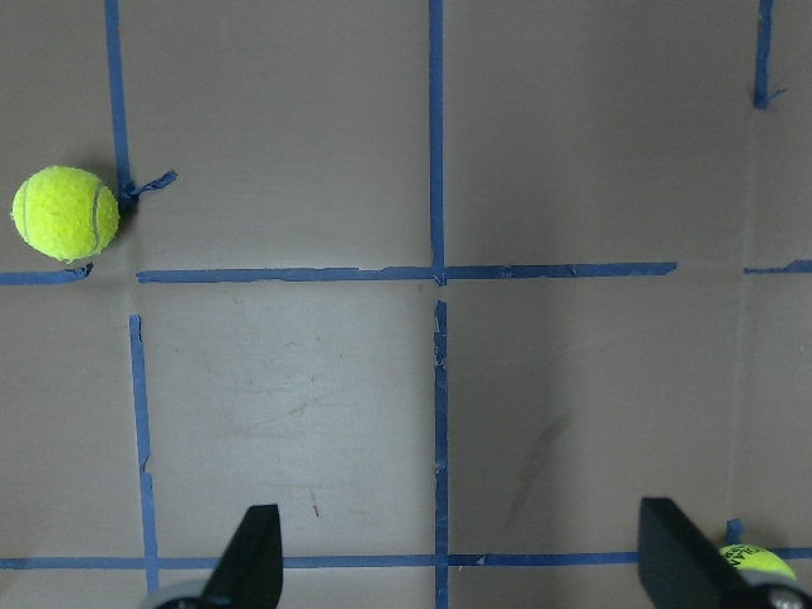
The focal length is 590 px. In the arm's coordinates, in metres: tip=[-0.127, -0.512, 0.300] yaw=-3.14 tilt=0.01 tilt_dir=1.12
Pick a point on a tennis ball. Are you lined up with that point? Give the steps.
Tennis ball: at (64, 209)
Where the gripper would land: (427, 334)
Error right in the picture ~ -0.247 m
Error up in the picture ~ 0.095 m
Picture right, in the arm's axes = (cos(yaw), sin(yaw)) = (cos(-3.14), sin(-3.14)) = (-1.000, -0.002)
Picture up, in the arm's axes = (-sin(yaw), cos(yaw)) = (0.002, -1.000)
Move = error right * picture right + error up * picture up = -0.247 * (-1.000, -0.002) + 0.095 * (0.002, -1.000) = (0.247, -0.095) m
Goal = tip + move = (-0.127, -0.512) + (0.247, -0.095) = (0.120, -0.607) m
Length of the move = sqrt(0.247**2 + (-0.095)**2) = 0.265 m
Lined up (within 0.02 m)? 0.265 >= 0.02, so no
